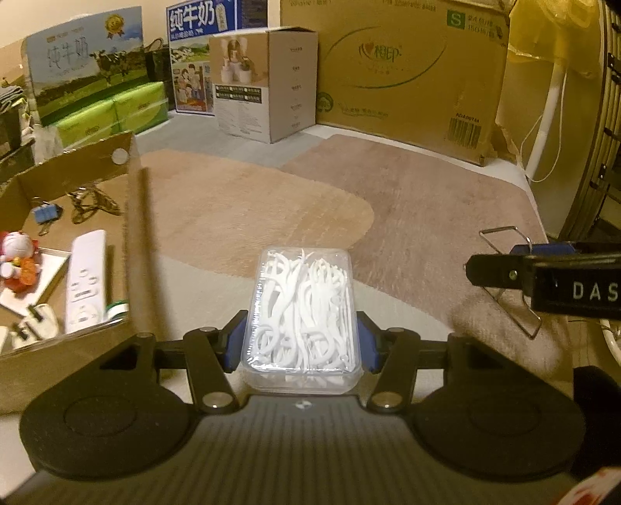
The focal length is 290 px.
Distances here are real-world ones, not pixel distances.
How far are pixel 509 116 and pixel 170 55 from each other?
3.353ft

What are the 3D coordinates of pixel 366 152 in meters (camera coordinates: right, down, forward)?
(0.096, -0.144, 0.421)

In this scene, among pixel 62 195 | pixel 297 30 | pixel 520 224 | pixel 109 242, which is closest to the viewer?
pixel 109 242

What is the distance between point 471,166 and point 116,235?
516 millimetres

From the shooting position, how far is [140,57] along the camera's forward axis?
46.3 cm

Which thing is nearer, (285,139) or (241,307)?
(241,307)

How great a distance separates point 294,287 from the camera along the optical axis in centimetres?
15.4

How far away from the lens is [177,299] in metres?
0.21

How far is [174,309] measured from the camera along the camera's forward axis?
19.9 centimetres

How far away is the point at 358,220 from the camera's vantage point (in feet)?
0.94

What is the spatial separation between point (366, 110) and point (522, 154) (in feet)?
2.23

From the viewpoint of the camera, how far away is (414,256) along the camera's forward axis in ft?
0.82

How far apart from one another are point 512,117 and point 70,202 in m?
1.16

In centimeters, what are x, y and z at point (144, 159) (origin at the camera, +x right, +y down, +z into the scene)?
(-25.6, -13.9, 40.2)

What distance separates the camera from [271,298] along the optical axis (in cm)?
14.8

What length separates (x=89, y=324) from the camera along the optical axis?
163 mm

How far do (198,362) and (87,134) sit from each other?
540 millimetres

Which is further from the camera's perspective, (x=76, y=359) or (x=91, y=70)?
(x=91, y=70)

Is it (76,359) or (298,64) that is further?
(298,64)

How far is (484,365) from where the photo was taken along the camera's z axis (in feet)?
0.23

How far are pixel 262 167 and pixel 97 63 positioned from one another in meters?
0.45

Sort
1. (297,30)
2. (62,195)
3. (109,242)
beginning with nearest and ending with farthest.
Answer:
(109,242)
(62,195)
(297,30)

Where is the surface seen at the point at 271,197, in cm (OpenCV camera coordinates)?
(-3.4, -5.3, 31.4)
